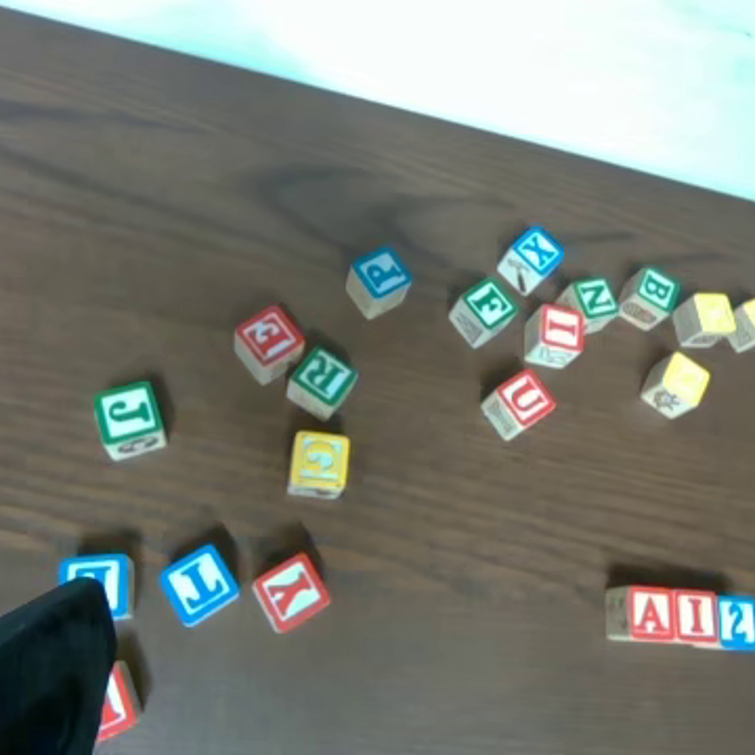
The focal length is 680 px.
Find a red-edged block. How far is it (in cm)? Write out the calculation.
Pixel: (693, 600)
Opposite edges: (696, 590), (696, 642)
Span in pixels = 642 - 590 = 52 px
Actual span ≈ 3.0 cm
Depth = focal length · actual span / span in pixels = 680 · 3.0 / 52 = 39.2 cm
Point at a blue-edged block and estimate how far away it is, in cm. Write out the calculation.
Pixel: (200, 584)
Opposite edges: (182, 558), (215, 612)
Span in pixels = √((215 - 182)² + (612 - 558)²) = 63 px
Actual span ≈ 3.2 cm
Depth = focal length · actual span / span in pixels = 680 · 3.2 / 63 = 34.5 cm
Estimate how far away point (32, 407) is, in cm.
37.8
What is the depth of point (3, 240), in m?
0.41
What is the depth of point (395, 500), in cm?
41.4
